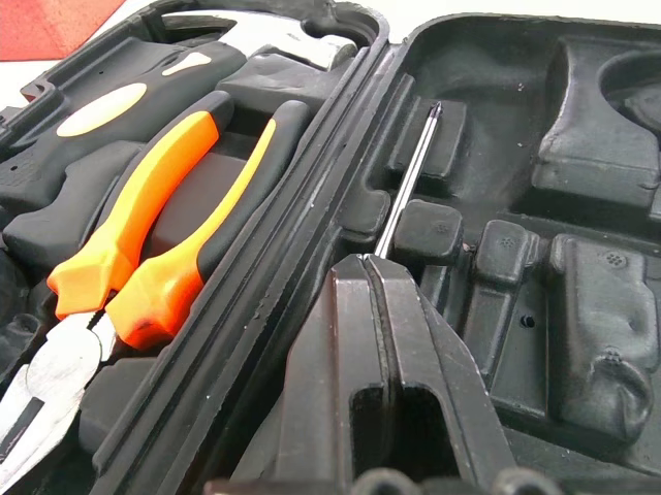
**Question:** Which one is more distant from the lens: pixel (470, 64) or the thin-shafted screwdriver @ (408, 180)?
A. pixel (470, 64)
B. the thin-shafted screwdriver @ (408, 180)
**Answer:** A

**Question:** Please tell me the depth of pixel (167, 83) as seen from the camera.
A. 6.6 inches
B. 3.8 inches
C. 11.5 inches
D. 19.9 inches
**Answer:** A

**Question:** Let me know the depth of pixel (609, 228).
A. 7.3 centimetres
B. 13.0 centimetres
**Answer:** B

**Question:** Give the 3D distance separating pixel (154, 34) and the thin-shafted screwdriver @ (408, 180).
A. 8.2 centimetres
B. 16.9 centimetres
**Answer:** B

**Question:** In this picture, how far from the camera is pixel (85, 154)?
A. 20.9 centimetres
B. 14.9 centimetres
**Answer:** B

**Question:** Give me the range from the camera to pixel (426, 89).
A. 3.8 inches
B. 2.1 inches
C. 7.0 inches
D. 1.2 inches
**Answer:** C

